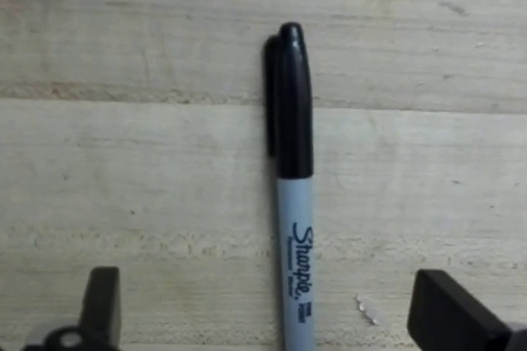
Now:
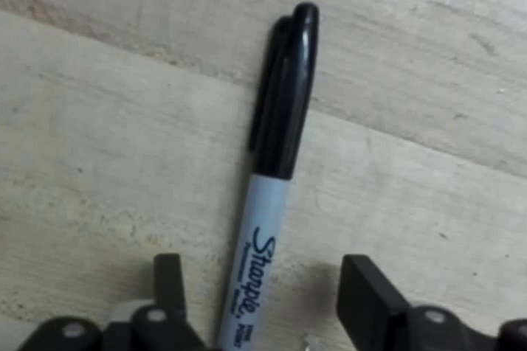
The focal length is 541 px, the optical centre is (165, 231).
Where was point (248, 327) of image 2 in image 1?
[307, 305]
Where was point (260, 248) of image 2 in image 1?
[301, 238]
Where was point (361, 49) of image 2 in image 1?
[346, 43]
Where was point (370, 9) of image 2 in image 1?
[345, 6]
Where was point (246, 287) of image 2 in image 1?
[298, 273]
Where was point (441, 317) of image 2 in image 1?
on the gripper
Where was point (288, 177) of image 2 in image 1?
[309, 173]
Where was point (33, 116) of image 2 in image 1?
[81, 178]
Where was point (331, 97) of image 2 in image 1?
[329, 92]
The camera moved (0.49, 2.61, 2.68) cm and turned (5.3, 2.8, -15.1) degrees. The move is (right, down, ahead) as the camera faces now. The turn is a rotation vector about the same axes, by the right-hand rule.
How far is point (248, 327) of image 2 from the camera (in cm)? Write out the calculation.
In image 1: (307, 305)
Lens distortion: small
With the camera's turn undone = (307, 305) rotated by (-5.3, -2.8, 15.1) degrees = (251, 387)
Parallax in y = 387 - 327 = 60 px
Pixels from centre = 387 - 231 = 156 px
Depth = (focal length * move down - pixels from centre * move ahead) / parallax = (541 * 2.61 - 156 * 2.68) / 60 = (1412.01 - 418.08) / 60 = 993.93 / 60 = 16.6 cm
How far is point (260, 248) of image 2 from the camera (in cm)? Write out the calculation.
In image 1: (301, 238)
Lens distortion: small
With the camera's turn undone = (301, 238) rotated by (-5.3, -2.8, 15.1) degrees = (261, 319)
Parallax in y = 319 - 248 = 71 px
Pixels from centre = 319 - 231 = 88 px
Depth = (focal length * move down - pixels from centre * move ahead) / parallax = (541 * 2.61 - 88 * 2.68) / 71 = (1412.01 - 235.84) / 71 = 1176.17 / 71 = 16.6 cm
